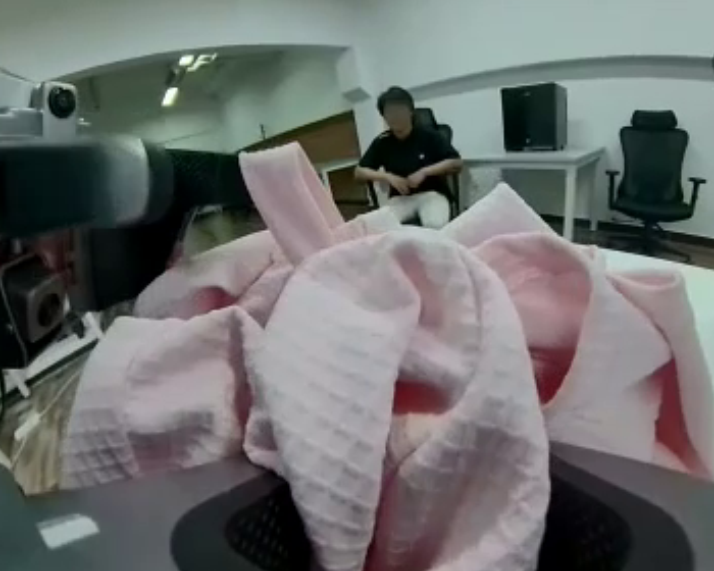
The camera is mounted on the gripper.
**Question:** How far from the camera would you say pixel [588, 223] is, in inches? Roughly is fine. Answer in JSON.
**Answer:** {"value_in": 86}

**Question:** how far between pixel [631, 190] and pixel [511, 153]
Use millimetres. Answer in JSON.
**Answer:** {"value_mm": 952}

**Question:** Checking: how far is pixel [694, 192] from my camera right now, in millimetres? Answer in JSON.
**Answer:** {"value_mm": 1142}

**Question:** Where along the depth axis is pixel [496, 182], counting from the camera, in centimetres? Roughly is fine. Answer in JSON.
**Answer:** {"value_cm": 278}

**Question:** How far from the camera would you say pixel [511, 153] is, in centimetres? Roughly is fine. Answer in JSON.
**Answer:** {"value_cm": 194}

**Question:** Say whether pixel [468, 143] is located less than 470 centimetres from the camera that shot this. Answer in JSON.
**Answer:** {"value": true}

